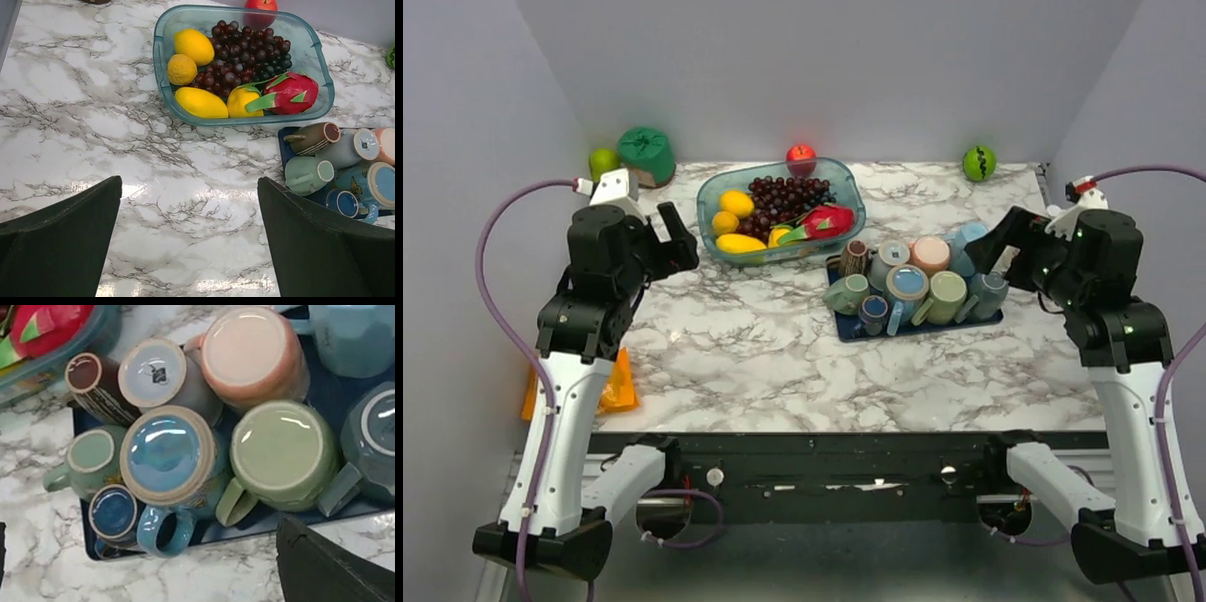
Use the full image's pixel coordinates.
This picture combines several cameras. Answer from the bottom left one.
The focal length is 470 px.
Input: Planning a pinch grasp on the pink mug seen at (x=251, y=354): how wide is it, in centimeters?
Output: 8.4 cm
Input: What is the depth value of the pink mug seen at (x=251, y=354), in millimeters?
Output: 393 mm
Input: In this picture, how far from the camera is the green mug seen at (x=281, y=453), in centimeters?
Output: 36.8 cm
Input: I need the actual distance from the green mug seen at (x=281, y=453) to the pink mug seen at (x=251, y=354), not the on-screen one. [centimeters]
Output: 8.9 cm
